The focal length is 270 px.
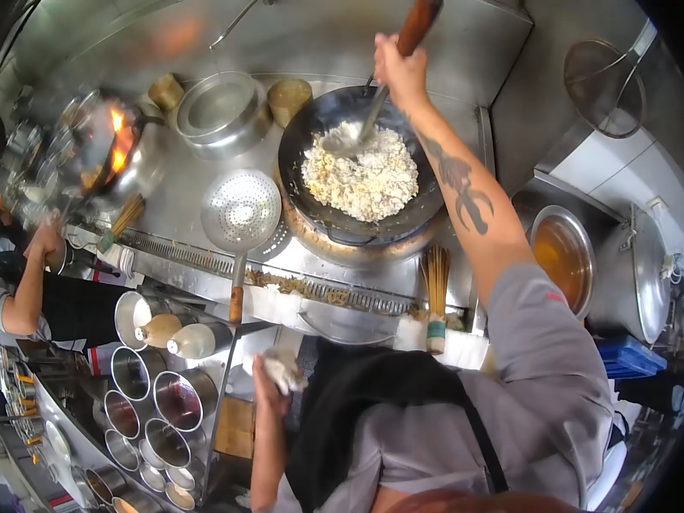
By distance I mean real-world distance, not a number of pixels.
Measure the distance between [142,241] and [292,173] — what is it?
69.0cm

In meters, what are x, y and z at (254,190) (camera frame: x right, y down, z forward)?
(-0.264, -0.202, 0.756)

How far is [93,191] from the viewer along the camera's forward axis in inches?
26.36

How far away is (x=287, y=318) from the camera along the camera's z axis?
2.203 ft

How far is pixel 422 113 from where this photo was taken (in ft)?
1.008

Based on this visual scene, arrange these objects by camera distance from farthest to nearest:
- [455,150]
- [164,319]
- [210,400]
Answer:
1. [210,400]
2. [164,319]
3. [455,150]

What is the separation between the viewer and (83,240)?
0.752 meters

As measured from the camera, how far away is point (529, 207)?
671mm

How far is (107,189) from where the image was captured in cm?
71.8

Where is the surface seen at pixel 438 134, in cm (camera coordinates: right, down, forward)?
(13.2, -16.0, 30.8)

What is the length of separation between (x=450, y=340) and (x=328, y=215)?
1.501 ft

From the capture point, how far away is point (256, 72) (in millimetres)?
827

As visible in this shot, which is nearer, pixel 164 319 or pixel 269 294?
pixel 164 319

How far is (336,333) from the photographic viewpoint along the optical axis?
2.171ft

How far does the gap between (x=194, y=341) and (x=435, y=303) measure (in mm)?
596

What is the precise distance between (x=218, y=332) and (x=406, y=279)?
55.8cm

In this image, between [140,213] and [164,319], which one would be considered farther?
[140,213]

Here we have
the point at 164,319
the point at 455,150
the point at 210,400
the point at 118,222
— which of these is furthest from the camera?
the point at 118,222

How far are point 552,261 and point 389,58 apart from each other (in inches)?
31.00

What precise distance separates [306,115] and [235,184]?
29.8 cm

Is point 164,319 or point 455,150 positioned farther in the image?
point 164,319

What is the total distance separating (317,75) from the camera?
0.874 meters

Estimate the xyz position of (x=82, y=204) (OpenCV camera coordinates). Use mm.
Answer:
(-1019, -205, 649)
